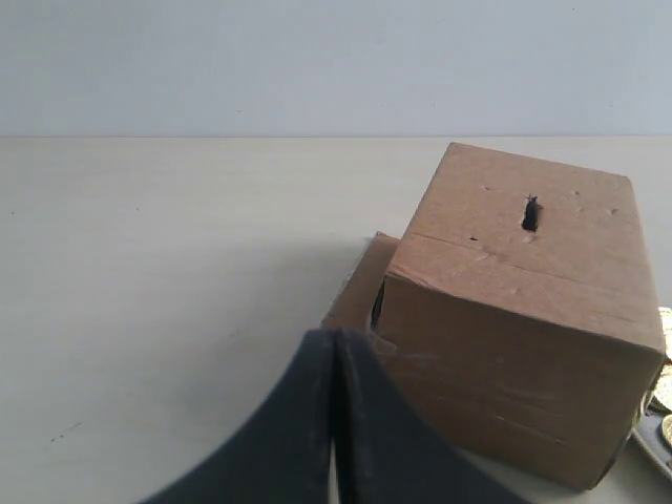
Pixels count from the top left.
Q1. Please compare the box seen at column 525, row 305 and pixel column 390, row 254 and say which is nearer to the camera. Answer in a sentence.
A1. Of the box seen at column 525, row 305 and pixel column 390, row 254, the camera is closer to the box seen at column 525, row 305.

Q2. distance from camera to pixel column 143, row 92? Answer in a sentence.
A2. Pixel column 143, row 92 appears at a camera distance of 24.7 inches.

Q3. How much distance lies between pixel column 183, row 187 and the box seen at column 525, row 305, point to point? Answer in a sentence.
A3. The distance of pixel column 183, row 187 from the box seen at column 525, row 305 is about 15.9 inches.

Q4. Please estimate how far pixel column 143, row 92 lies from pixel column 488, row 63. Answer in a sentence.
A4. In the real scene, pixel column 143, row 92 and pixel column 488, row 63 are separated by 16.9 inches, point to point.

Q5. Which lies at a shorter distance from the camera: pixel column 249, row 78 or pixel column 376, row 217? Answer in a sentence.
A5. Of the two, pixel column 249, row 78 and pixel column 376, row 217, the one nearest the camera is pixel column 376, row 217.

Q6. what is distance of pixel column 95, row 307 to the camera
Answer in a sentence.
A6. The scene depth at pixel column 95, row 307 is 15.6 inches.

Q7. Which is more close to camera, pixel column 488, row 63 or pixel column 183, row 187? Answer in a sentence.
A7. Measured from the camera, the closer of pixel column 488, row 63 and pixel column 183, row 187 is pixel column 183, row 187.

